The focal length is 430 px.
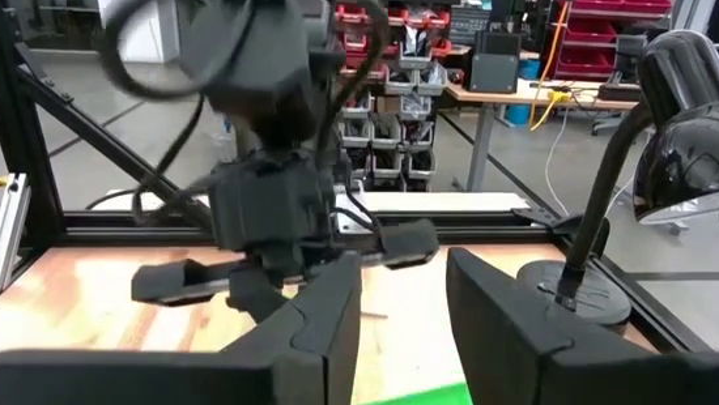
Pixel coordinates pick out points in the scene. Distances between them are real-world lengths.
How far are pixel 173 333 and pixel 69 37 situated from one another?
234.25 inches

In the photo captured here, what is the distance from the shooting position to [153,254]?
1.855 ft

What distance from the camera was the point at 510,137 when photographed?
150.04 inches

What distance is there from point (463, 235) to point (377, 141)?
161.1 centimetres

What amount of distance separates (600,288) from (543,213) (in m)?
0.21

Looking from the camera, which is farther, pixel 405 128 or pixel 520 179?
pixel 520 179

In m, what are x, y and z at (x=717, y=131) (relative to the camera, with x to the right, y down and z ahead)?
(0.260, -0.052, 0.305)

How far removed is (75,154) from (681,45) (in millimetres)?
3520

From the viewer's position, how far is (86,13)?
4.89m

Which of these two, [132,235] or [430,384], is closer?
[430,384]

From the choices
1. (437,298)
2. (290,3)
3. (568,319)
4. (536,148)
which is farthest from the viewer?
(536,148)

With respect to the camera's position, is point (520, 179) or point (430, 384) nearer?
point (430, 384)

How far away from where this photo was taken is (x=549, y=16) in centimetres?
358.8

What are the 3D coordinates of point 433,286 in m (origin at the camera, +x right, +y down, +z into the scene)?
(0.092, 0.106, 0.535)

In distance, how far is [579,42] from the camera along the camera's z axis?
11.967 ft

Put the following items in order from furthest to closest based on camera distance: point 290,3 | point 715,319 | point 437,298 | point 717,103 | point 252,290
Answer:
point 715,319, point 437,298, point 717,103, point 252,290, point 290,3

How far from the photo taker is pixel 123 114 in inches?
146.09

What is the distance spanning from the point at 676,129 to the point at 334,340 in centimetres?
36.9

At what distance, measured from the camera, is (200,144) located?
3.27 m

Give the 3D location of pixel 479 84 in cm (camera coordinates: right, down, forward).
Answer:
(60.3, -59.7, 212.5)

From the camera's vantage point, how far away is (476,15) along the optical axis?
11.962 feet

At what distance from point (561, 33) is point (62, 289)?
4027 mm

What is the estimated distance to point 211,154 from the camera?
10.095ft
